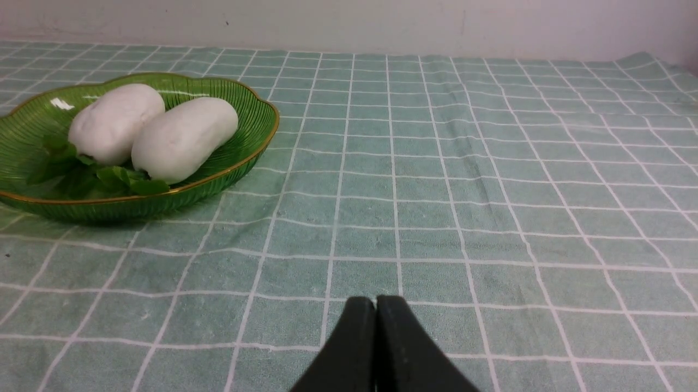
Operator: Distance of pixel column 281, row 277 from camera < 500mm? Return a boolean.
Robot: true
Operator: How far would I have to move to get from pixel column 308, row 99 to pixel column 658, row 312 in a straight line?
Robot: 418mm
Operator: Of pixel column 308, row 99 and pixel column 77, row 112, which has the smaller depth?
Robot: pixel column 77, row 112
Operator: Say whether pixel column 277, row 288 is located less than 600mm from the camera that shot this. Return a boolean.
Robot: true
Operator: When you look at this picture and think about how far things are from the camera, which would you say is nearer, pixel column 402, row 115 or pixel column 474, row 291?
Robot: pixel column 474, row 291
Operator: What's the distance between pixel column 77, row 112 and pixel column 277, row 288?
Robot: 312mm
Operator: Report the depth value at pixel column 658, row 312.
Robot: 315mm
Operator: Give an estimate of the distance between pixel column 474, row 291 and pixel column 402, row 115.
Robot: 280mm
